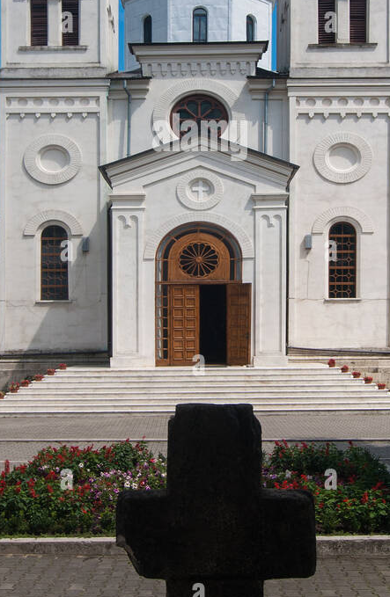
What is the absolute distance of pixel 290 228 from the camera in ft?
84.4

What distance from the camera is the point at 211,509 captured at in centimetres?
396

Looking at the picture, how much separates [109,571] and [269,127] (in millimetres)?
19669

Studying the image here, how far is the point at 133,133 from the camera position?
26.7 m

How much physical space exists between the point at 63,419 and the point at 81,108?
10.2 m

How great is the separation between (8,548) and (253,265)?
15327 millimetres

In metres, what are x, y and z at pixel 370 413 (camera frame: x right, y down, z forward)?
(4.25, 2.75, 21.61)

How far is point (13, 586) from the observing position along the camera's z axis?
817cm

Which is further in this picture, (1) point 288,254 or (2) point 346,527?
(1) point 288,254

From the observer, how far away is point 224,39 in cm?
2961

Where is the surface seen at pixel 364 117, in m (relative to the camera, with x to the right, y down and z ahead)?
(5.12, -5.48, 25.77)

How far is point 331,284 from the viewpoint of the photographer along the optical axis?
84.7 feet

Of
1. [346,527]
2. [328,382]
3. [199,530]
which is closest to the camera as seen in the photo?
[199,530]

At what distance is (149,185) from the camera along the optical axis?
23.7 m

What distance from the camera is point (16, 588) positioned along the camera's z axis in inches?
319

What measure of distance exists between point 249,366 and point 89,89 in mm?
9829

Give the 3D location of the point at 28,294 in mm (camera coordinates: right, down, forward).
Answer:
(-4968, -137, 26183)

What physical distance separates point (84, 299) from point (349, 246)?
8.06m

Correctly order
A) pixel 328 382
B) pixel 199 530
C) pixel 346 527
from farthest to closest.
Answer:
pixel 328 382
pixel 346 527
pixel 199 530

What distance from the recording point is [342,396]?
2232 cm

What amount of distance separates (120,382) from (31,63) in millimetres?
10552

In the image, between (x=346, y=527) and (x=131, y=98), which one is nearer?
(x=346, y=527)
